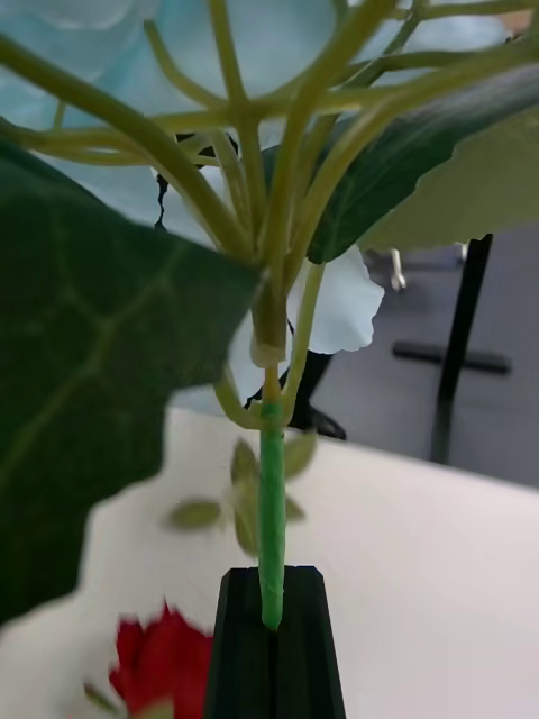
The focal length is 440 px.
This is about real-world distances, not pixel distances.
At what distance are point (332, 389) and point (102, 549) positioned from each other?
1.18 meters

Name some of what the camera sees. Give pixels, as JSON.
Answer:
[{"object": "blue hydrangea", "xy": [281, 101]}]

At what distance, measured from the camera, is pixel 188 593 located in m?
0.36

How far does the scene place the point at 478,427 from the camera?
129.5cm

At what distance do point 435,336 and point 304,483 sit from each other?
54.36 inches

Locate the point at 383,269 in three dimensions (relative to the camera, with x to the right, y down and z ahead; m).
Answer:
(0.550, -0.422, 2.026)

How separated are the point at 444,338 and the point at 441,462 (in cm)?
57.7

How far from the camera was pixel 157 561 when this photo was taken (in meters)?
0.38

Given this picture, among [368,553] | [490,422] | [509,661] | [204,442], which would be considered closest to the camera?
[509,661]

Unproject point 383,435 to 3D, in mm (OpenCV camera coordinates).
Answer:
(363, 225, 1338)

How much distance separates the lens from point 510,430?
1.27 meters

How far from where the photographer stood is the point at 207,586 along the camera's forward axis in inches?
14.19

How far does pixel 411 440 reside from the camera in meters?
1.31

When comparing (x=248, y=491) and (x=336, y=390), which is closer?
(x=248, y=491)

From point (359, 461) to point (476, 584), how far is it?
5.55 inches

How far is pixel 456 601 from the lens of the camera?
332 mm

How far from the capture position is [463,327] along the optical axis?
113.2cm

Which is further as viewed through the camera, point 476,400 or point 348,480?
point 476,400
